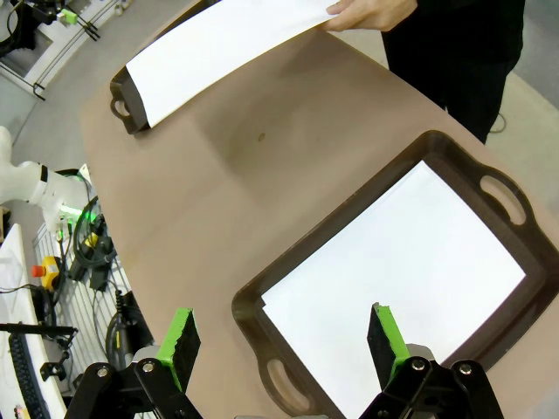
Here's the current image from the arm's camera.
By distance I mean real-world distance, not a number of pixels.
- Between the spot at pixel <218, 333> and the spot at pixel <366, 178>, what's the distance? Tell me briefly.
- Around 31.4 centimetres, point to point.
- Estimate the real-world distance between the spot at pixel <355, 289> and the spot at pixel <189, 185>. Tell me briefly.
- ~33.5 centimetres
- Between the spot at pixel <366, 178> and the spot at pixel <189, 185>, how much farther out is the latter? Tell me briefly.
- Roughly 10.5 centimetres farther from the camera.
